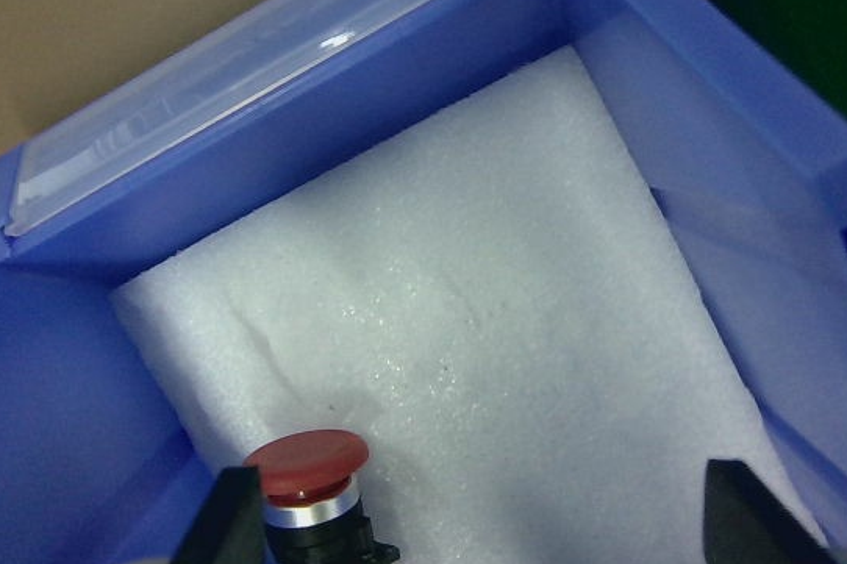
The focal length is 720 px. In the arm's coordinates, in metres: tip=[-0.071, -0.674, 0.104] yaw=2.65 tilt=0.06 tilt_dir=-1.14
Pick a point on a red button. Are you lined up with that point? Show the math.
Red button: at (308, 466)
Where the gripper would land: (473, 388)
Offset right in the picture ~ -0.047 m
Offset up in the picture ~ -0.012 m
Picture right, in the arm's axes = (cos(yaw), sin(yaw)) = (cos(2.65), sin(2.65)) = (-0.882, 0.472)
Picture up, in the arm's axes = (-sin(yaw), cos(yaw)) = (-0.472, -0.882)
Move = offset right * picture right + offset up * picture up = -0.047 * (-0.882, 0.472) + (-0.012) * (-0.472, -0.882) = (0.047, -0.012) m
Target = tip + move = (-0.071, -0.674) + (0.047, -0.012) = (-0.024, -0.686) m
Length of the move = sqrt(0.047**2 + (-0.012)**2) = 0.049 m
Lined up (within 0.02 m)? 0.049 >= 0.02, so no
